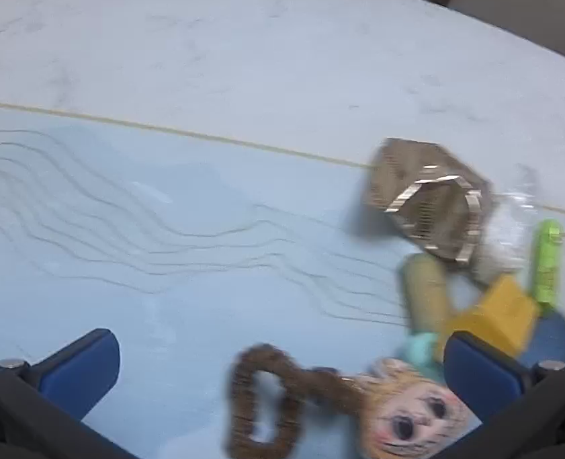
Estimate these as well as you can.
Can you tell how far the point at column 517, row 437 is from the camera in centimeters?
6.9
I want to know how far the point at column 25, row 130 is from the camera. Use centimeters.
28.5
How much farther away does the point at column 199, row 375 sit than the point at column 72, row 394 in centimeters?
11.4
